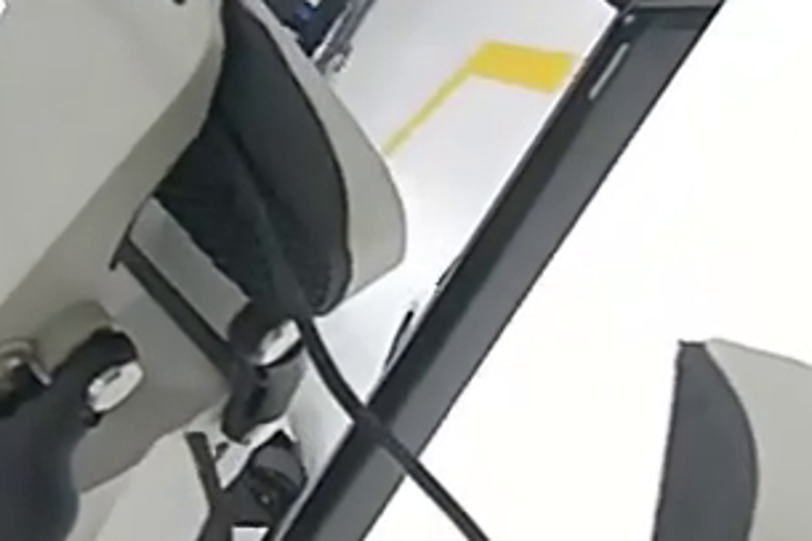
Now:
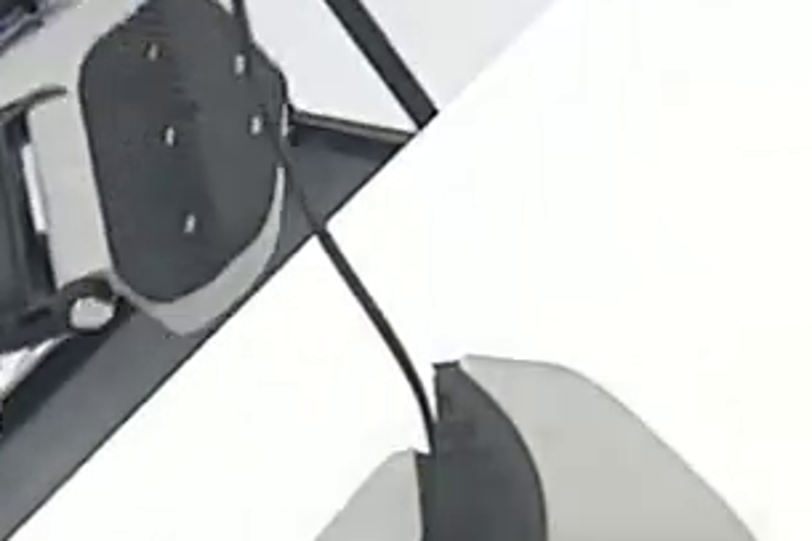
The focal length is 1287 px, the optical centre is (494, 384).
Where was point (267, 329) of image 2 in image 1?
[597, 250]
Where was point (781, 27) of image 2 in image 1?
out of view
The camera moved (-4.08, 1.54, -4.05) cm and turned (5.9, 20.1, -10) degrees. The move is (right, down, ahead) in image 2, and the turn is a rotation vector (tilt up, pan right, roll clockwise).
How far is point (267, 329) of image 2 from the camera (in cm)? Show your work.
Match in image 1: (597, 250)
Lens distortion: small
With the camera's turn undone = (597, 250) rotated by (-5.9, -20.1, 10) degrees = (150, 362)
Disparity in x = 150 - 267 = -117 px
Pixels from centre = 150 - 494 = -344 px
Depth = (focal length * move right - pixels from centre * move ahead) / disparity = (1287 * (-4.08) - (-344) * (-4.05)) / (-117) = (-5250.96 - 1393.2) / (-117) = -6644.16 / (-117) = 56.8 cm
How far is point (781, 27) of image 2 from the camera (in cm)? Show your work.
Match in image 1: out of view, so can't triangulate
Estimated depth ~ 51.1 cm
